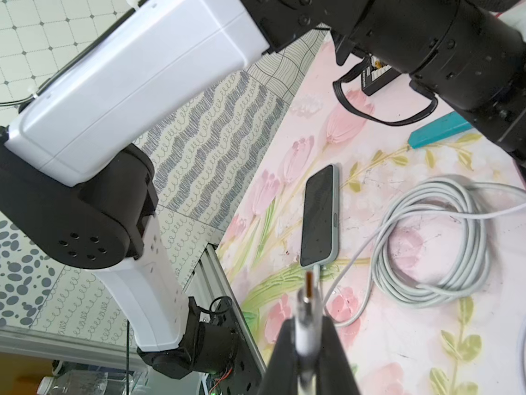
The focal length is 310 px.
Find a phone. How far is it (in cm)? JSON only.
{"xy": [322, 186], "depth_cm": 50.1}
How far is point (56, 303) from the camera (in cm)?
66.3
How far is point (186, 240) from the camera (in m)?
0.764
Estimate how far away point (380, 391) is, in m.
0.304
